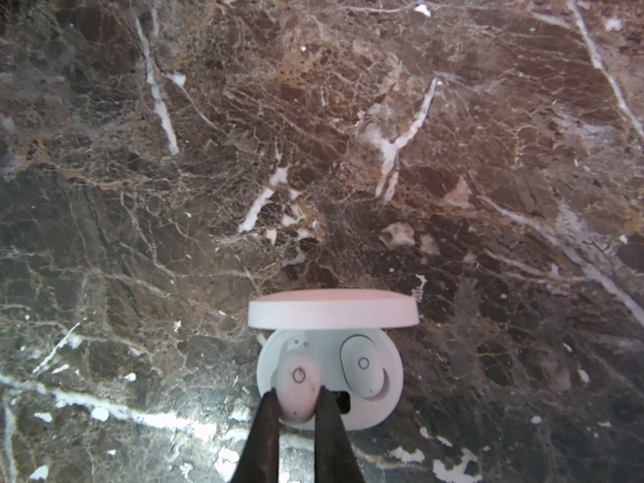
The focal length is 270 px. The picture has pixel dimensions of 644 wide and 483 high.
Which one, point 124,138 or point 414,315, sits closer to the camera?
point 414,315

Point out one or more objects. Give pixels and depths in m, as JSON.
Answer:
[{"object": "white charging case", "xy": [382, 401], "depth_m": 0.110}]

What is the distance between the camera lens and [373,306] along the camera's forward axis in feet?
0.267

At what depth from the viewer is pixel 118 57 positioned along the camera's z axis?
148 millimetres

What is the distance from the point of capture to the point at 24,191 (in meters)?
0.131

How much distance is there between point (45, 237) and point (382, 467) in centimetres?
19.8

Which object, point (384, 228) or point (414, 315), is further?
point (384, 228)

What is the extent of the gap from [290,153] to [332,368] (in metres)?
0.100

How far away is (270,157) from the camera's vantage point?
14.3 centimetres

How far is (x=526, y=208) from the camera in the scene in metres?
0.147

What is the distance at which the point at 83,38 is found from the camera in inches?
5.84

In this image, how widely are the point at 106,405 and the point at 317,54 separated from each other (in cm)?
20.2

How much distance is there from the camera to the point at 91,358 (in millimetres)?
120

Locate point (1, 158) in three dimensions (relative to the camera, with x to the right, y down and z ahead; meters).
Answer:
(-0.178, -0.044, 0.133)

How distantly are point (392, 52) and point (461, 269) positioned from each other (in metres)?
0.116

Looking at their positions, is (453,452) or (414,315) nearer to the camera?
(414,315)

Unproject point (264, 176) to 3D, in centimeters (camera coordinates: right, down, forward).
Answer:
(-3.1, -3.2, 14.1)

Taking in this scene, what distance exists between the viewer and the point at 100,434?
0.376 feet
